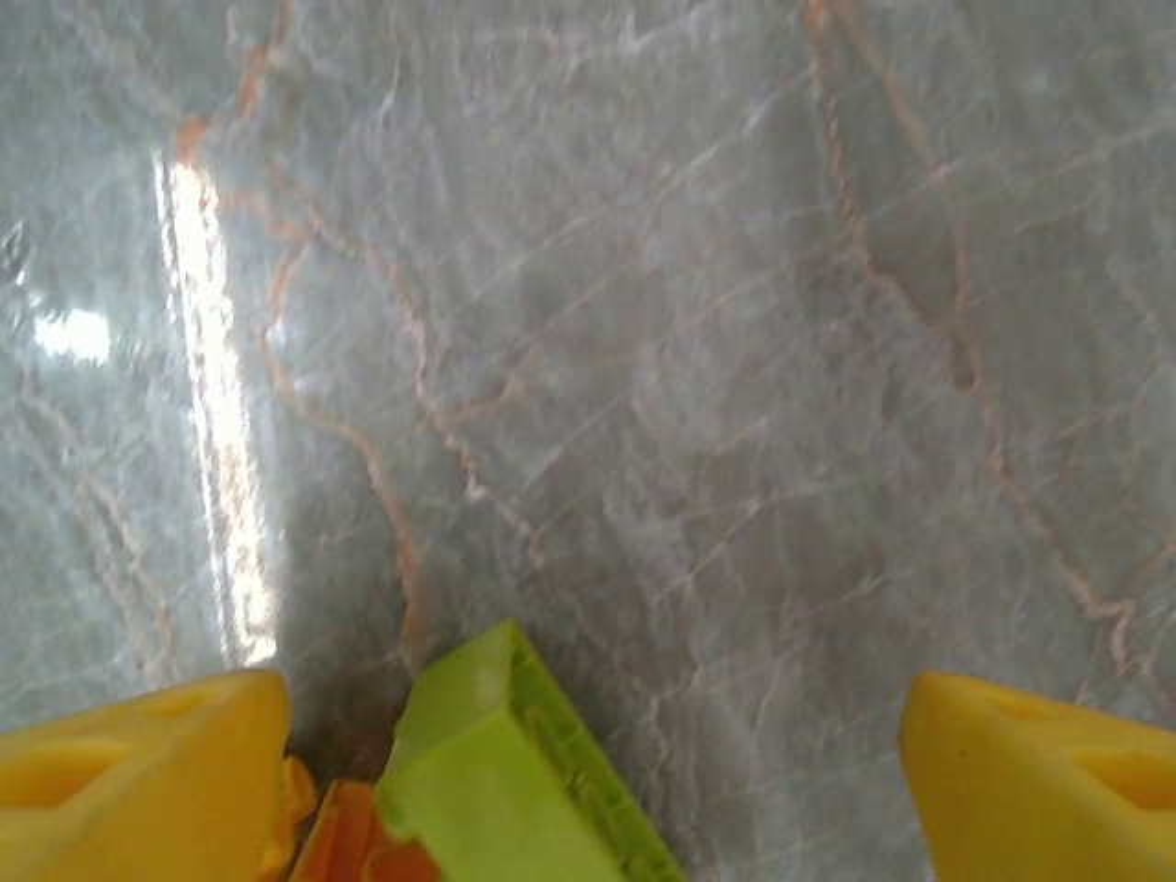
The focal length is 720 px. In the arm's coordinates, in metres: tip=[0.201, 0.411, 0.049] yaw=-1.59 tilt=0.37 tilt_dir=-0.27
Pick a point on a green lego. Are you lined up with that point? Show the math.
Green lego: pixel (506, 772)
Where the gripper would land: (580, 620)
Gap right in the picture: about -0.012 m
Gap up in the picture: about -0.009 m
Picture right, in the arm's axes = (cos(yaw), sin(yaw)) = (cos(-1.59), sin(-1.59)) = (-0.019, -1.000)
Picture up, in the arm's axes = (-sin(yaw), cos(yaw)) = (1.000, -0.019)
Move = gap right * picture right + gap up * picture up = -0.012 * (-0.019, -1.000) + (-0.009) * (1.000, -0.019) = (-0.009, 0.012) m
Goal = tip + move = (0.201, 0.411) + (-0.009, 0.012) = (0.192, 0.423) m
Length of the move = sqrt((-0.009)^2 + 0.012^2) = 0.015 m
Lined up (within 0.02 m)? 0.015 < 0.02, so yes
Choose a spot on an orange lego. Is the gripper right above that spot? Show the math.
Orange lego: pixel (340, 842)
Where the gripper would land: (580, 620)
Gap right in the picture: about -0.039 m
Gap up in the picture: about -0.033 m
Picture right, in the arm's axes = (cos(yaw), sin(yaw)) = (cos(-1.59), sin(-1.59)) = (-0.019, -1.000)
Picture up, in the arm's axes = (-sin(yaw), cos(yaw)) = (1.000, -0.019)
Move = gap right * picture right + gap up * picture up = -0.039 * (-0.019, -1.000) + (-0.033) * (1.000, -0.019) = (-0.032, 0.040) m
Goal = tip + move = (0.201, 0.411) + (-0.032, 0.040) = (0.169, 0.451) m
Length of the move = sqrt((-0.032)^2 + 0.040^2) = 0.051 m
Lined up (within 0.02 m)? 0.051 >= 0.02, so no
